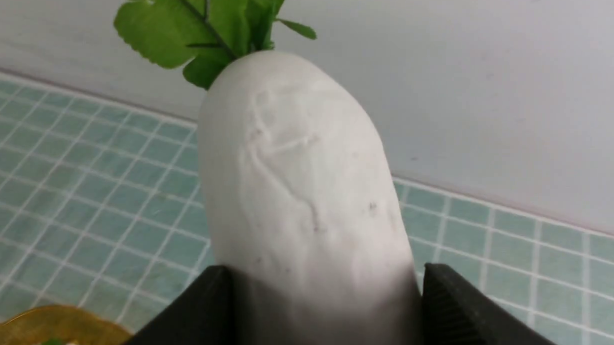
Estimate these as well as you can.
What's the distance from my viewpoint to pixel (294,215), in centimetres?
9.2 centimetres.
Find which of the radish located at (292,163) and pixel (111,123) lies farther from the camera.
Pixel (111,123) is deeper.
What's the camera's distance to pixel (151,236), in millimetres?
About 515 millimetres.
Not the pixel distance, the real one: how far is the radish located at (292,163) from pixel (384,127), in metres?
Somewhere around 0.394 metres.
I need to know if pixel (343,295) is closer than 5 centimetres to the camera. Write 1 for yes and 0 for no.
0
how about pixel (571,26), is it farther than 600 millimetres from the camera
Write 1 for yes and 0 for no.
0
